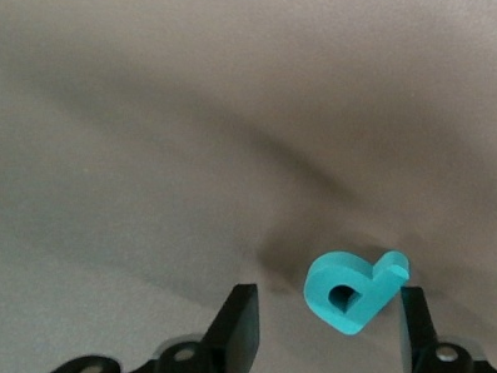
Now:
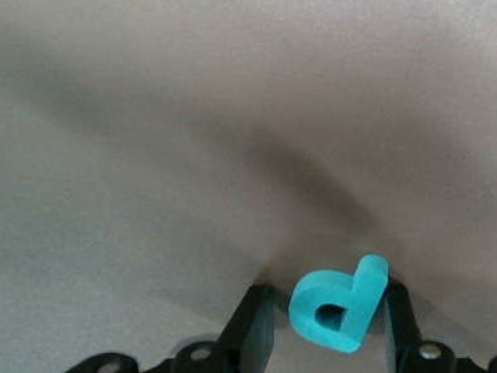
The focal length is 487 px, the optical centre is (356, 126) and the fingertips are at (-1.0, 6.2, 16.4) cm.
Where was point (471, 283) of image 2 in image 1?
[480, 273]
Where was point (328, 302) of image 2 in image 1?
[341, 280]
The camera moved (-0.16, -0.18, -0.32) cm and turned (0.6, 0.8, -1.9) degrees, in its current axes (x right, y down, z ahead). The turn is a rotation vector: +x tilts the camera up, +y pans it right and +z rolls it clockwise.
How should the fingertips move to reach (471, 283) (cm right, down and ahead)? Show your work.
In image 1: (480, 273)
Lens distortion: small
With the camera's turn undone = (480, 273) rotated by (-0.6, -0.8, 1.9) degrees = (468, 282)
Parallax in x = 468 - 471 = -3 px, too small to triangulate
Depth ≈ 15.0 cm
Right of the camera = (x - centre x) · depth / focal length = (471 - 356) · 15.0 / 487 = 3.5 cm
Down from the camera = (y - centre y) · depth / focal length = (283 - 126) · 15.0 / 487 = 4.8 cm
Offset = (right, down, depth) - fingertips = (3.5, 4.8, 15.0) - (-1.0, 6.2, 16.4) = (4.5, -1.4, -1.4) cm
Between the fingers? maybe
